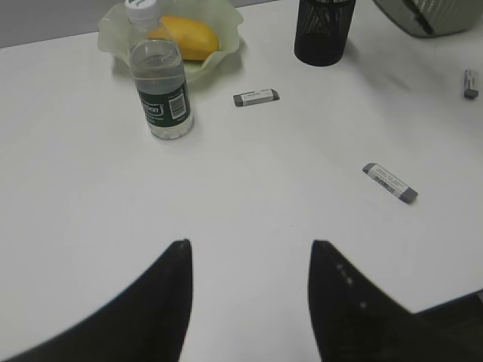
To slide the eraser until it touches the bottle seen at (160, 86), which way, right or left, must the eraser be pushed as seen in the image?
left
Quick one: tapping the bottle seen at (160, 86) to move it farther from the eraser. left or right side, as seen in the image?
right
